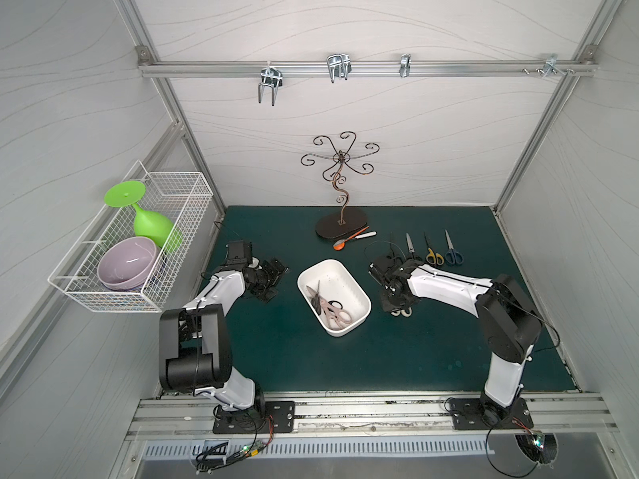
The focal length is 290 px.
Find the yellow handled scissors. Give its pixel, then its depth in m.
(433, 258), 1.076 m
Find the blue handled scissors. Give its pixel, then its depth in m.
(452, 256), 1.074 m
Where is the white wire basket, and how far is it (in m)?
(131, 254), 0.624 m
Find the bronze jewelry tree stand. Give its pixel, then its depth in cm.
(345, 223), 116.5 cm
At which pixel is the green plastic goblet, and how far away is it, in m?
(158, 227), 0.642 m
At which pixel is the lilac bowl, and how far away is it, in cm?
(126, 262), 62.8 cm
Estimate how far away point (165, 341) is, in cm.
45.7
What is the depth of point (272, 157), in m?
1.057
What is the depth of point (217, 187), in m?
1.169
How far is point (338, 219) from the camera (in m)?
1.153
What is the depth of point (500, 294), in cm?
55.3
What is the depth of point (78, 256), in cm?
59.5
